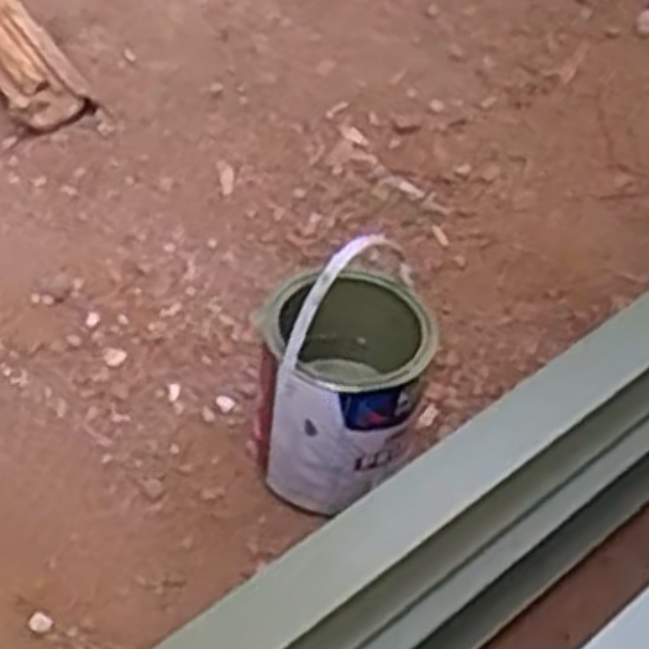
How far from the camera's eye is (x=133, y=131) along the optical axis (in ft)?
5.382

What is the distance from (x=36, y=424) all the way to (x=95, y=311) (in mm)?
162

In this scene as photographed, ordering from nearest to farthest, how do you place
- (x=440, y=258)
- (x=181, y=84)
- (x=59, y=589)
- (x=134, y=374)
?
(x=59, y=589), (x=134, y=374), (x=440, y=258), (x=181, y=84)

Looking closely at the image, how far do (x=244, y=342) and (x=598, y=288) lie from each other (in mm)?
439

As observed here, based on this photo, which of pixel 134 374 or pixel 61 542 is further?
pixel 134 374

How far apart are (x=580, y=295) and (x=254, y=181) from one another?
0.436 meters

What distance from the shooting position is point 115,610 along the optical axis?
3.832ft

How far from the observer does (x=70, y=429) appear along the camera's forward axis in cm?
129.7

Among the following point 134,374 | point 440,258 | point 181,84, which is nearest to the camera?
point 134,374

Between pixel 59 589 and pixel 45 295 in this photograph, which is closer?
pixel 59 589

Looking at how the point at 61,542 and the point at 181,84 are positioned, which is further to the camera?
the point at 181,84

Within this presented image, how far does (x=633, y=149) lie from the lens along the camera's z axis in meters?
1.712

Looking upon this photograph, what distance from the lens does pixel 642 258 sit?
1.530 metres

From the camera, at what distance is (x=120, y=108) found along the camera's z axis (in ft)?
5.440

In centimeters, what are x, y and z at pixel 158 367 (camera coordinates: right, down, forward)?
(-18.5, 4.8, 136.9)

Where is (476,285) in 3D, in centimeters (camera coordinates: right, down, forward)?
(18.6, -4.8, 150.2)

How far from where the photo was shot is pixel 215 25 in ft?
5.816

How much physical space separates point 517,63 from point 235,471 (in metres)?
0.865

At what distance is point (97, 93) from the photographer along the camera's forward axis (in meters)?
1.683

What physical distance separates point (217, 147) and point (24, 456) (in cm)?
54.6

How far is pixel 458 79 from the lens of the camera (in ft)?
5.861

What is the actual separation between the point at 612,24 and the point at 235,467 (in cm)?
99.7

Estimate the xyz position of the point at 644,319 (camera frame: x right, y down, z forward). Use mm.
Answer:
(285, -5, 1088)
